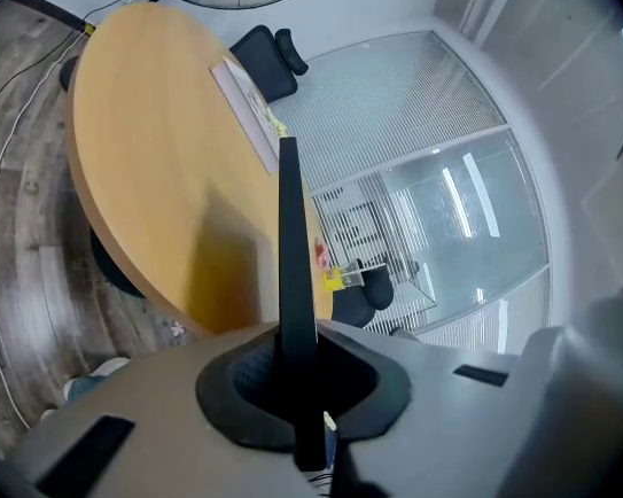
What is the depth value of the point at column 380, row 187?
It's roughly 100.7 cm from the lens.
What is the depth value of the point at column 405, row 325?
It's roughly 104.3 cm from the lens.
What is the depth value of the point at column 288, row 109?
It's roughly 102.4 cm from the lens.
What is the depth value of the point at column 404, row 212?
It's roughly 99.6 cm from the lens.
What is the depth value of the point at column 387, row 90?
It's roughly 88.8 cm from the lens.
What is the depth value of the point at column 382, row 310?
It's roughly 106.3 cm from the lens.
